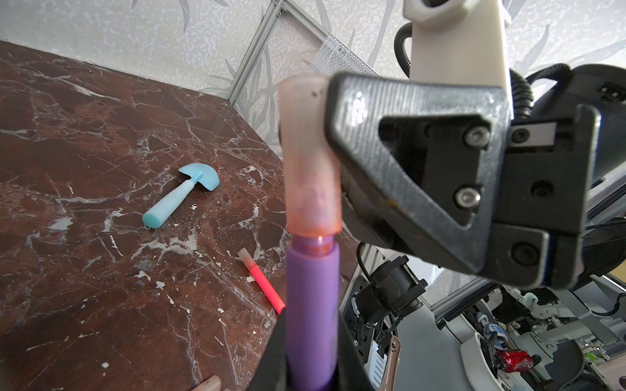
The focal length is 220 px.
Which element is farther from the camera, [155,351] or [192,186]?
[192,186]

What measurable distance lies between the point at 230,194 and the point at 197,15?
19.50 inches

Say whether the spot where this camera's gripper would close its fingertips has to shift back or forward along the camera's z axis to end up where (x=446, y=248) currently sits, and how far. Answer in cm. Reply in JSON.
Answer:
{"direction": "back", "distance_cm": 2.3}

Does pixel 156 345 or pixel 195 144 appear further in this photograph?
pixel 195 144

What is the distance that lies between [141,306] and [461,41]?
0.354 m

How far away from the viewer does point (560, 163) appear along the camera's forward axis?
0.254 feet

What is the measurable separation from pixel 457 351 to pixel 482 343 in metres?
0.070

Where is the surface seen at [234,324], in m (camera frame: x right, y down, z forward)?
(-0.105, 0.165, 0.298)

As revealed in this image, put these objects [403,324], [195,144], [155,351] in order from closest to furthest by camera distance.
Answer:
[155,351]
[195,144]
[403,324]

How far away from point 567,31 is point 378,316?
2.426 feet

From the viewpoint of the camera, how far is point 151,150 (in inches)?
16.26

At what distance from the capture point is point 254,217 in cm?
47.3

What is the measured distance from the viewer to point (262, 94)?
2.733ft

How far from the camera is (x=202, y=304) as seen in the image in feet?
0.950

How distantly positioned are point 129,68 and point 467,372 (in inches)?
44.59

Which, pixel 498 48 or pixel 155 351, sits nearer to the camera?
pixel 498 48

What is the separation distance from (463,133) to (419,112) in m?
0.031

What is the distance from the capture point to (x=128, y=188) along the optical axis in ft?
1.093

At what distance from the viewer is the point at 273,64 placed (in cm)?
79.2

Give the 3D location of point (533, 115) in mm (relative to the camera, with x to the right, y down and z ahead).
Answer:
(98, -33, 97)

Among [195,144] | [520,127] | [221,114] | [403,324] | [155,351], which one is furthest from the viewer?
[221,114]

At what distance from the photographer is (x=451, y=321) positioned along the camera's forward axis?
0.684 m

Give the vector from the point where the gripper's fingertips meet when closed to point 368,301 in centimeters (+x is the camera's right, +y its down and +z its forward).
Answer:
(11.4, 14.8, 34.4)

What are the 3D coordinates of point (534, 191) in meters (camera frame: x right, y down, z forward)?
(0.083, -0.001, 0.082)

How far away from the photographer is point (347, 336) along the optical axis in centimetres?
7.5

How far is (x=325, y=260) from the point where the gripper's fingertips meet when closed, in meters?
0.054

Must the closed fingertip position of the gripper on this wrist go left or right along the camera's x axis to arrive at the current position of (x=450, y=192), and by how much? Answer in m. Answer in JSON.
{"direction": "right", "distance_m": 0.052}
